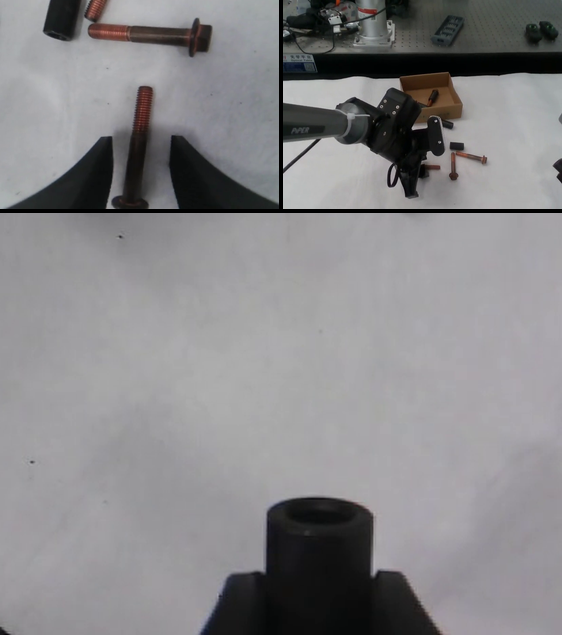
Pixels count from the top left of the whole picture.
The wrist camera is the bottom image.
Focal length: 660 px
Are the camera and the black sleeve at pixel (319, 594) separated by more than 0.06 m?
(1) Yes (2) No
1
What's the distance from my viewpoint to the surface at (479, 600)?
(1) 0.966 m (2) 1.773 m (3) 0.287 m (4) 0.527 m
3
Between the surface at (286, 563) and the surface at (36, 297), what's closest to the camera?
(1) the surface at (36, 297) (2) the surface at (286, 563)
2
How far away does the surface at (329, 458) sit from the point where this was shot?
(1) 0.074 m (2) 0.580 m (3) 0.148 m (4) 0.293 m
4
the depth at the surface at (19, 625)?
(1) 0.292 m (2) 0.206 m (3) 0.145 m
1
